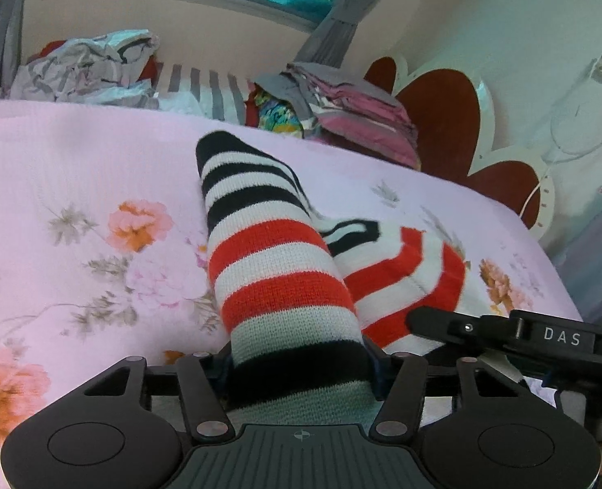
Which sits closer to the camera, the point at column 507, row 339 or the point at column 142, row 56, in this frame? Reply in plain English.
The point at column 507, row 339 is the nearer one.
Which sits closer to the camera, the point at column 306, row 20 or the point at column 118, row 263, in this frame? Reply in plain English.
The point at column 118, row 263 is the nearer one.
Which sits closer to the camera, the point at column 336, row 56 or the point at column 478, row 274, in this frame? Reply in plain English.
The point at column 478, row 274 is the nearer one.
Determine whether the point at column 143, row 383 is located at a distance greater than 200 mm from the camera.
no
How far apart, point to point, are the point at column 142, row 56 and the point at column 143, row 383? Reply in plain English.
That's roughly 1334 mm.
